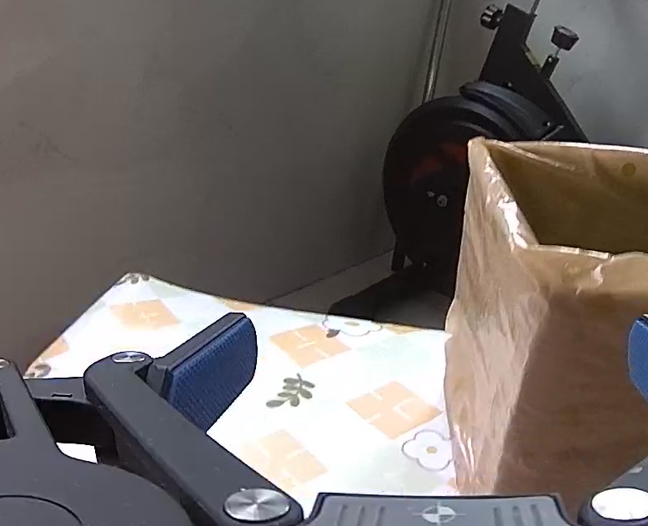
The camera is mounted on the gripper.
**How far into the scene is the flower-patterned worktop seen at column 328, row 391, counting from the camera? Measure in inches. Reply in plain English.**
The flower-patterned worktop seen at column 328, row 391 appears at a camera distance of 19.7 in.

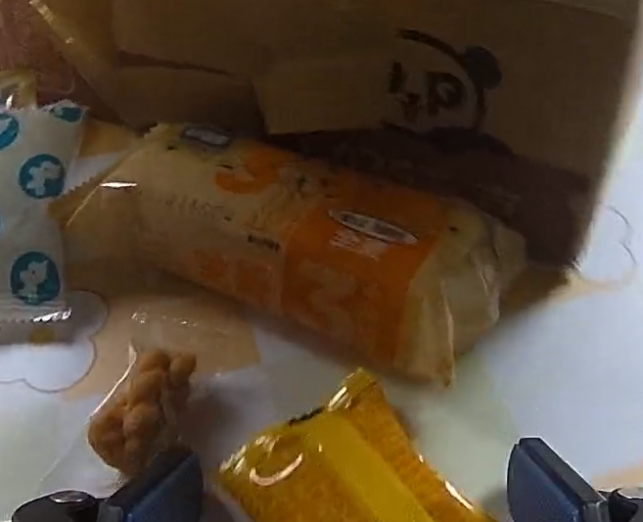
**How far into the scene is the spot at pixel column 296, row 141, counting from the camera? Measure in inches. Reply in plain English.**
The spot at pixel column 296, row 141 appears at a camera distance of 8.5 in.

